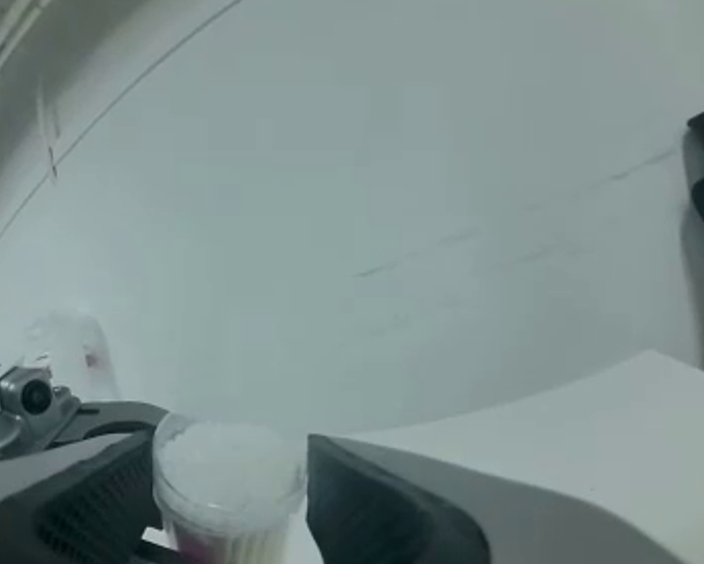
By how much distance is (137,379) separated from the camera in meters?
0.985

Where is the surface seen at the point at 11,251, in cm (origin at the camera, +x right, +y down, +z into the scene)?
(-203.7, -20.6, 111.0)

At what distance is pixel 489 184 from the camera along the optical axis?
79.2 centimetres

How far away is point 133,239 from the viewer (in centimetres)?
95.3

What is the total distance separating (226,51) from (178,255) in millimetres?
752

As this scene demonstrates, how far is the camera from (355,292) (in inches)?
33.53

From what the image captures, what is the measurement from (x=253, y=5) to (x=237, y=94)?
372 mm

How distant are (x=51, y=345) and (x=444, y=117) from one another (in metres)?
1.568

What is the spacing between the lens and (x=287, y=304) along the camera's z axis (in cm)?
87.8

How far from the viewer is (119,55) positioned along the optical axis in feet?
3.046

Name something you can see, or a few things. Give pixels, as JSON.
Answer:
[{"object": "lid", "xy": [226, 469]}]

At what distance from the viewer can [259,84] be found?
855mm

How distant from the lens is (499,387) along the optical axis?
0.811 meters

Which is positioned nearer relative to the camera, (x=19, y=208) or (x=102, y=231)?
(x=102, y=231)

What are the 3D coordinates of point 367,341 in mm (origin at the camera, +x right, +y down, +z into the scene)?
(44, 159, 854)

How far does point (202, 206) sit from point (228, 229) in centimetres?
13.2

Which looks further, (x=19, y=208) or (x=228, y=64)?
(x=19, y=208)

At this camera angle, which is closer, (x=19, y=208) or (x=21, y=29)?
(x=21, y=29)
